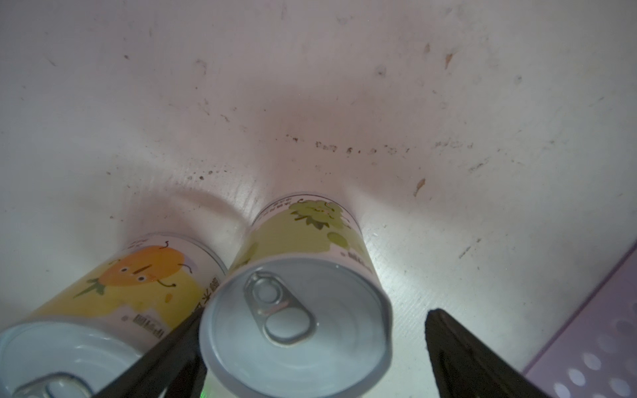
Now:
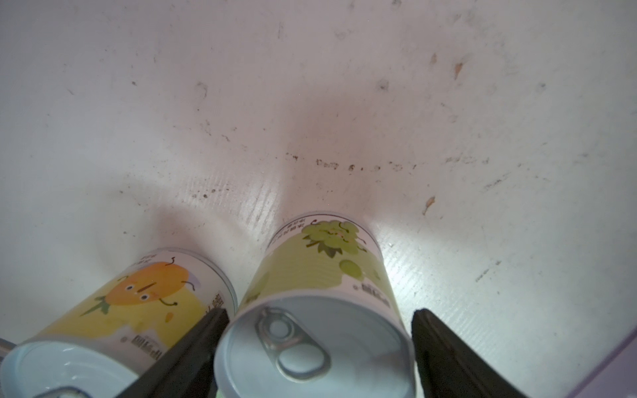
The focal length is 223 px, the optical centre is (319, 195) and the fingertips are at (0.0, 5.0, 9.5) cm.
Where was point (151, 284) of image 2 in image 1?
[146, 266]
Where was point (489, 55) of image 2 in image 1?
[475, 48]
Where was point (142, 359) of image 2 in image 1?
[146, 337]
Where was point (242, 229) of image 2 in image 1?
[239, 211]
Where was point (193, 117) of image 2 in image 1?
[190, 96]
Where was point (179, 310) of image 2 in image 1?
[178, 291]
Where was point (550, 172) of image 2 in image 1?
[524, 157]
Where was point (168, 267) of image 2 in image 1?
[162, 250]
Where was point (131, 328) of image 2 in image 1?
[131, 307]
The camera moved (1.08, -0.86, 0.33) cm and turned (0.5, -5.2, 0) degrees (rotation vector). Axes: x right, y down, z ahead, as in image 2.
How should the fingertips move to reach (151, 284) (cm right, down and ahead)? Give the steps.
Match in image 1: (146, 266)
Lens distortion: small
Corrected for the turn = (146, 266) rotated by (-0.5, 5.2, 0) degrees = (176, 264)
Parallax in x = 176 - 151 = 25 px
Pixels from centre = 176 - 319 = -143 px
Depth = (focal length · move right - pixels from centre · move ahead) / parallax = (223 · 1.08 - (-143) · 0.33) / 25 = (240.84 - (-47.19)) / 25 = 288.03 / 25 = 11.5 cm
Right of the camera ≈ -8.7 cm
Down from the camera ≈ 4.3 cm
Offset = (right, down, depth) - fingertips = (-8.7, 4.3, 11.5) - (0.0, 5.0, 9.5) = (-8.7, -0.7, 2.0) cm
Between the fingers? no
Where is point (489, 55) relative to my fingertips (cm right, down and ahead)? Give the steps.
Match in image 1: (475, 48)
Lens distortion: small
Corrected for the turn = (475, 48) rotated by (-0.5, 5.2, 0) degrees = (506, 40)
Parallax in x = 506 - 489 = 17 px
Pixels from centre = 506 - 319 = 187 px
Depth = (focal length · move right - pixels from centre · move ahead) / parallax = (223 · 1.08 - 187 · 0.33) / 17 = (240.84 - 61.71) / 17 = 179.13 / 17 = 10.5 cm
Right of the camera ≈ 8.0 cm
Down from the camera ≈ -6.2 cm
Offset = (right, down, depth) - fingertips = (8.0, -6.2, 10.5) - (0.0, 5.0, 9.5) = (8.0, -11.2, 1.0) cm
Between the fingers? no
